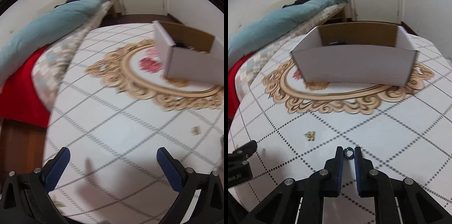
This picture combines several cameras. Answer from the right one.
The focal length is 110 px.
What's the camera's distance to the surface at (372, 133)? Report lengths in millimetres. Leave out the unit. 134
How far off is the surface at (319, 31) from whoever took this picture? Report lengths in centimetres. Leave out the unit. 20.5
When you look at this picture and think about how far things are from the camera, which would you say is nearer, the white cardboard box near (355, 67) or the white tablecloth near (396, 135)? white tablecloth
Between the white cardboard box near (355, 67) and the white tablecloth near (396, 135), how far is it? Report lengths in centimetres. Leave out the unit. 10.7
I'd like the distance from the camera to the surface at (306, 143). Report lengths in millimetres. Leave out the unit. 141
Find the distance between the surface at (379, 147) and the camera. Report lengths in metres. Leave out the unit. 0.123
